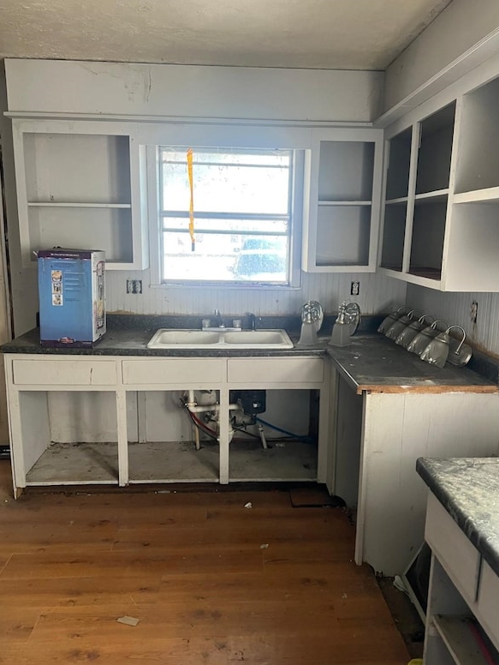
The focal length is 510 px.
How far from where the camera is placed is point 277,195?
133 inches

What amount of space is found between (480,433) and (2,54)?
3.11 meters

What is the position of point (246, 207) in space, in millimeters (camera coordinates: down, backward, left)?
(-813, -3367, 22)

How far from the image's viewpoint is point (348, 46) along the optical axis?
2.59 meters

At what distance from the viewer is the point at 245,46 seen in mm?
2607

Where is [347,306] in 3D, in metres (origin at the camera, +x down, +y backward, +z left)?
(-0.16, -3.14, -0.60)

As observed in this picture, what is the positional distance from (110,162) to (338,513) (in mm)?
2511

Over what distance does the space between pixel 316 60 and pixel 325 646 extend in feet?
9.15

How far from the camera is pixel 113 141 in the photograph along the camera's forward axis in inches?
127

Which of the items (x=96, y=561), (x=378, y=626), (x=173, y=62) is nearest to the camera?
(x=378, y=626)

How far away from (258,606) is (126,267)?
199cm

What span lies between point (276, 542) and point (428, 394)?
1063mm

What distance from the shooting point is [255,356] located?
2.89 m

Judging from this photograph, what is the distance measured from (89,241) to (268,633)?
2.47 metres

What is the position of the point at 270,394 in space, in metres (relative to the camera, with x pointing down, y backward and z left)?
(0.43, -3.54, -0.14)

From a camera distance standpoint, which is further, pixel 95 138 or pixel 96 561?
pixel 95 138

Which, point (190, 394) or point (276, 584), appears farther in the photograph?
point (190, 394)

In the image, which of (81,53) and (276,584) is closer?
(276,584)

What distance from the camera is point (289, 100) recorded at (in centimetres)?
295

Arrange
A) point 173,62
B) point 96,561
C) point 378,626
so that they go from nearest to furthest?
point 378,626
point 96,561
point 173,62

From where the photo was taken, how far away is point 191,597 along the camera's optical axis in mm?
2155

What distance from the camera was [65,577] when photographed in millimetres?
2290

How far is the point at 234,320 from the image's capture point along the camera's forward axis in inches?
134
